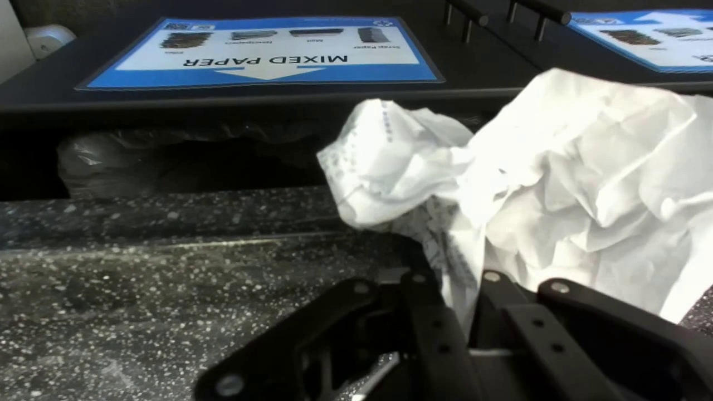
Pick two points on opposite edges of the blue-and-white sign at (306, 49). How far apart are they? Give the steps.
Real span ≈ 29.2 cm
Opposite edges: (123, 54), (418, 47)
Apparent span = √((418 − 123)² + (54 − 47)²) = 295 px
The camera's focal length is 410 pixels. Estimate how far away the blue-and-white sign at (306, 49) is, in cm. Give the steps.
Distance = focal length × real span ÷ apparent span = 410 × 29.2 ÷ 295 = 40.6 cm
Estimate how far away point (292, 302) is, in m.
0.188
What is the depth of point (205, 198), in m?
0.185
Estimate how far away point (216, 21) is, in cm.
50.5
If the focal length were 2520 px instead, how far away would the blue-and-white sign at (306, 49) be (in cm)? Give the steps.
Distance = focal length × real span ÷ apparent span = 2520 × 29.2 ÷ 295 = 249.4 cm
